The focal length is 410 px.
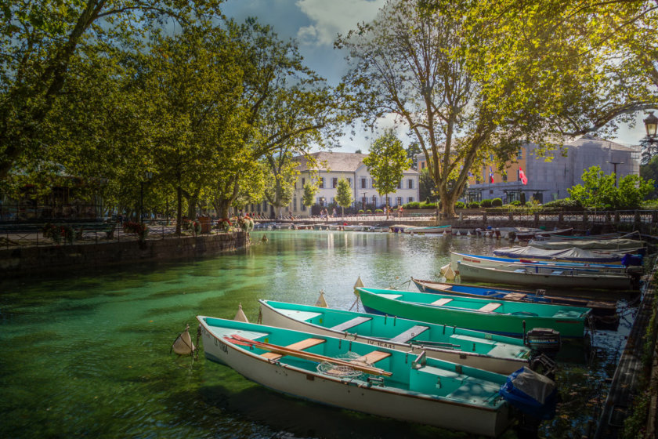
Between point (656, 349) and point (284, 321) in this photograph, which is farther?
point (284, 321)

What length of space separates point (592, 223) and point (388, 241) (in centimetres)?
1466

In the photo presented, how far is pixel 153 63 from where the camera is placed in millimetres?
24531

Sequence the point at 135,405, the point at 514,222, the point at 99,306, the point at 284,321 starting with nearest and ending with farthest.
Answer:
the point at 135,405, the point at 284,321, the point at 99,306, the point at 514,222

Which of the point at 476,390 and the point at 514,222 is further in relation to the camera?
the point at 514,222

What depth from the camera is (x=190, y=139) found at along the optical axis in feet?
77.5

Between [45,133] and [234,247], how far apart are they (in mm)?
16772

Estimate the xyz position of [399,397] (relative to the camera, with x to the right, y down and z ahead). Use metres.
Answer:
(0.87, 2.17, 5.04)

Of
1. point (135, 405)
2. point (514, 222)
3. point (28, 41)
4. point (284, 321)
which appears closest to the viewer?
point (135, 405)

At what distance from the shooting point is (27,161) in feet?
54.5

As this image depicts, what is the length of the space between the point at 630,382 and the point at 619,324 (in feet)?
19.8

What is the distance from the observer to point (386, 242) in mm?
33688

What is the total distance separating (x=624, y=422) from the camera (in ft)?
13.4

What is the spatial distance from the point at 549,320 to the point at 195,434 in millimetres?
6709

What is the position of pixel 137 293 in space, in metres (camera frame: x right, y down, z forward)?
(-6.71, 2.60, 14.43)

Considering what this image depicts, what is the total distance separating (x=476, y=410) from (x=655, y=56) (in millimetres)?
13370

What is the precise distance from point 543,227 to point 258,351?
32.0 meters

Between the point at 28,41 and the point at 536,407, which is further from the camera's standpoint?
the point at 28,41

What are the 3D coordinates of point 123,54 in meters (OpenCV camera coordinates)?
(-10.84, -8.69, 21.70)

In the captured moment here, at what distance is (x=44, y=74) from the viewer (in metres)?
16.0

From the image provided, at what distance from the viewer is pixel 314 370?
20.4ft

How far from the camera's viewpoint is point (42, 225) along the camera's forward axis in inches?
922

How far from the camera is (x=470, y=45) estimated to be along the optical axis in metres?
11.4
